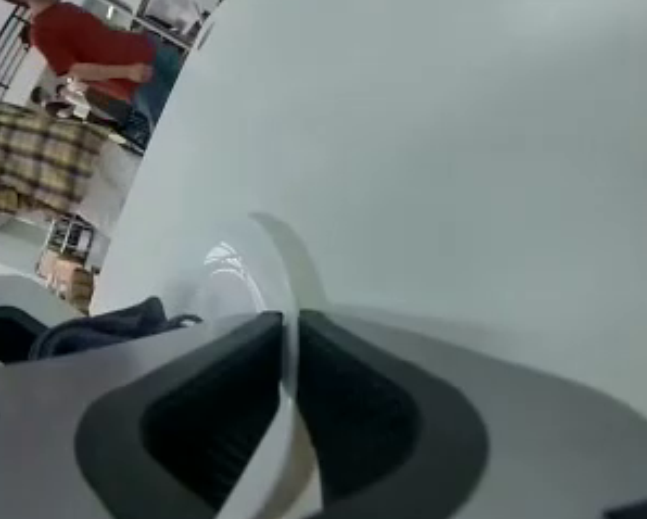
1. In this picture, how far from the camera is point (487, 259)?
[A] 334 mm
[B] 194 mm
[C] 113 mm
[C]
2. Give me the range from the camera to point (55, 261).
[A] 4582 mm
[B] 43722 mm
[C] 9719 mm
[D] 20614 mm
[A]
3. Work out how far point (272, 174) is from the camera's viewpoint.
[A] 1754 mm
[B] 220 mm
[C] 440 mm
[D] 878 mm
[B]
4. Figure out the depth difference between point (83, 111) and the closer point (331, 129)
[A] 2074 mm
[B] 1213 mm
[A]
